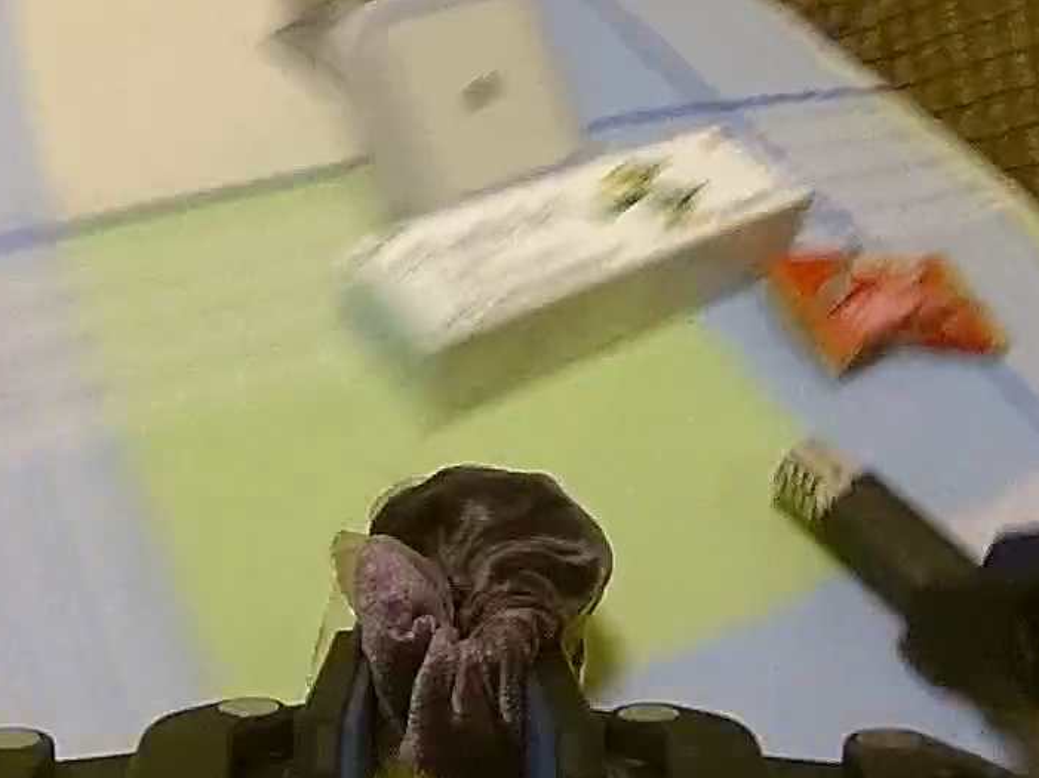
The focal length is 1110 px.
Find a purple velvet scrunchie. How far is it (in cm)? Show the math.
Position in the image: (479, 566)
Edge pixels: (356, 568), (543, 651)
Size in pixels = √((543 − 356)² + (651 − 568)²) = 205 px
Real size ≈ 2.8 cm
Depth = focal length × real size ÷ size in pixels = 1110 × 2.8 ÷ 205 = 15.2 cm
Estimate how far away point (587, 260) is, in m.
0.26
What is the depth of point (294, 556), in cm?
22.1
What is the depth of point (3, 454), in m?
0.23
